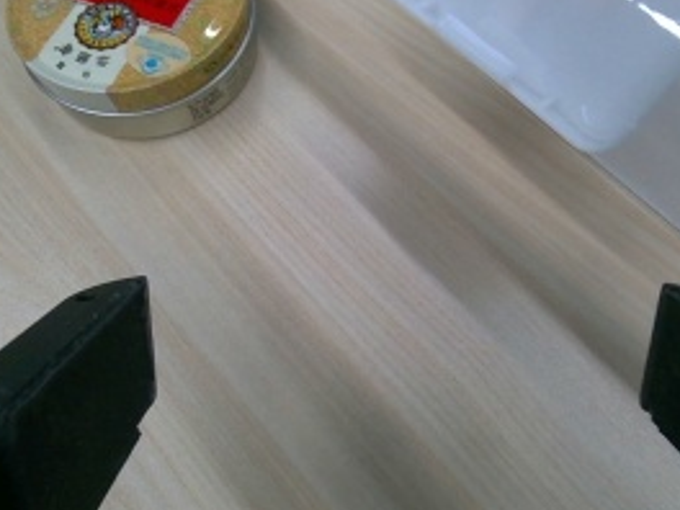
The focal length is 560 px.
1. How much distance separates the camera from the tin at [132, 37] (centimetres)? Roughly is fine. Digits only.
16
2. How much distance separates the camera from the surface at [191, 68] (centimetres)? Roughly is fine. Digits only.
15
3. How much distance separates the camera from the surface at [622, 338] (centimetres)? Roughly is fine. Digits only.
15
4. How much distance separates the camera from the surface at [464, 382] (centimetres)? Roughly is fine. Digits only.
14
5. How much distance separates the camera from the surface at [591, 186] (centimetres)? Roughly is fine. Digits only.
16
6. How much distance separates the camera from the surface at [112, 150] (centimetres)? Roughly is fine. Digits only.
17
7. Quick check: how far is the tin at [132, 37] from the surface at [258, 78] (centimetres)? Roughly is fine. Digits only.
4
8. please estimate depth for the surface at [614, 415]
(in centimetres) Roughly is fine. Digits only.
14
